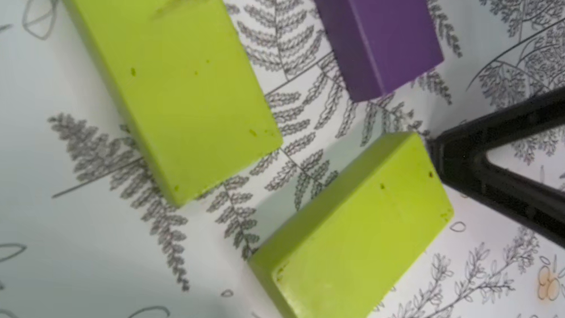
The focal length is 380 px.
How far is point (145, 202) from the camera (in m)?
0.094
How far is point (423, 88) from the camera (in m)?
0.135
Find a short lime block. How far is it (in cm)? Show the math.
Position in the image: (341, 251)
Edges: (317, 196), (399, 278)
Apparent size = √((399 − 317)² + (278 − 196)²) = 116 px
True size ≈ 3.2 cm
Depth = focal length × true size / apparent size = 380 × 3.2 / 116 = 10.5 cm
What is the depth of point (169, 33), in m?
0.082
